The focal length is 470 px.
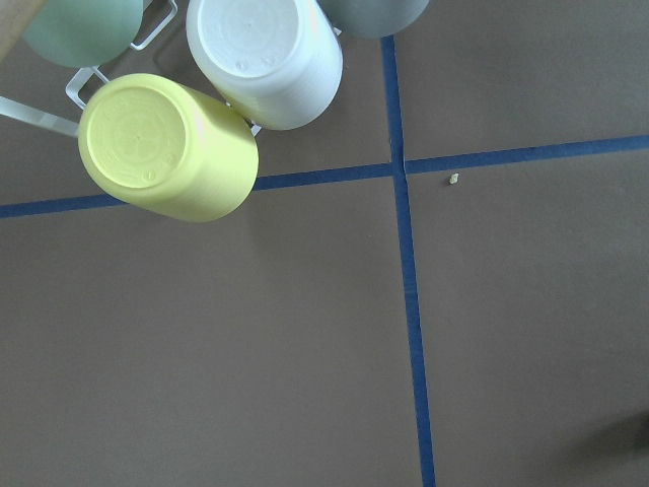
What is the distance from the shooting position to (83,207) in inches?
14.50

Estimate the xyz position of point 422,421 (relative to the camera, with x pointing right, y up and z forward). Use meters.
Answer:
(0.074, -0.133, 0.359)

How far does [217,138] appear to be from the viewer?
8.64 inches

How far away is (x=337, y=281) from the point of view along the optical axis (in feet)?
1.175

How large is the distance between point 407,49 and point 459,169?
0.097m

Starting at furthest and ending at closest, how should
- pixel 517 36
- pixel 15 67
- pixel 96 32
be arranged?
pixel 15 67, pixel 517 36, pixel 96 32

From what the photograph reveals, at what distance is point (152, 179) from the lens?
8.07 inches

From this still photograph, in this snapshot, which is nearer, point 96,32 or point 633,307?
point 96,32

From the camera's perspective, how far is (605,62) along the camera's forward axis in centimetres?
33.7

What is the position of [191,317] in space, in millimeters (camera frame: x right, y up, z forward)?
(-104, -55, 367)

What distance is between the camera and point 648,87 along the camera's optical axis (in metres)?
0.336

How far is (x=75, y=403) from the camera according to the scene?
0.377m

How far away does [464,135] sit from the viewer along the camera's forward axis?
1.137ft

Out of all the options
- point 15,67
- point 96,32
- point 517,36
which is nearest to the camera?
point 96,32

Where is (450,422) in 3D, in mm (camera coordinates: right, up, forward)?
(95, -134, 358)

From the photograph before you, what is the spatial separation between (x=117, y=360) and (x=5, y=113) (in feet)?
0.712

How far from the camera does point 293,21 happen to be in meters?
0.198

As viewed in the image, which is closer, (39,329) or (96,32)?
(96,32)

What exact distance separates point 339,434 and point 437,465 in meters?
0.078

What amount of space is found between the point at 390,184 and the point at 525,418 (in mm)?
203

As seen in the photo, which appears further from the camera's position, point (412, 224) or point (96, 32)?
point (412, 224)

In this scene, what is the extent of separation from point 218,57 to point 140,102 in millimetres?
39

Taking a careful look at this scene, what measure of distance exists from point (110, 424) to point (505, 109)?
0.389m
